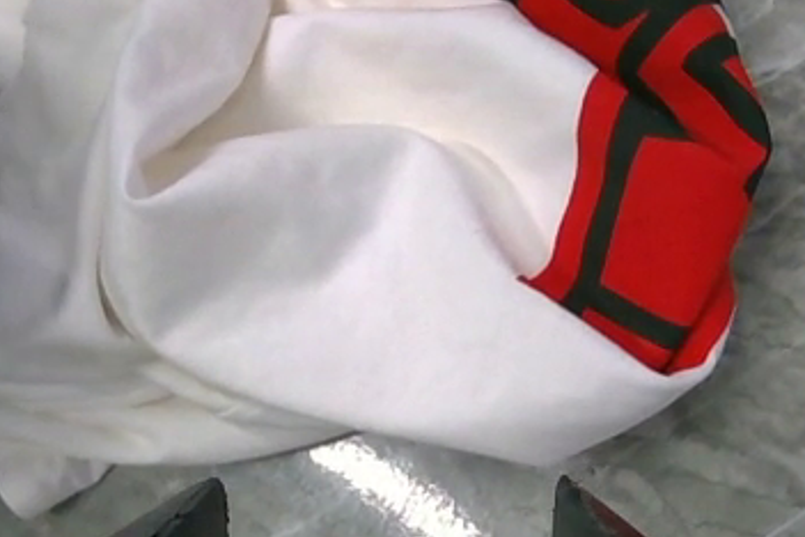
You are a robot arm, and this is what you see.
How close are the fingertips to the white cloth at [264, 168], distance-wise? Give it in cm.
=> roughly 13.2 centimetres
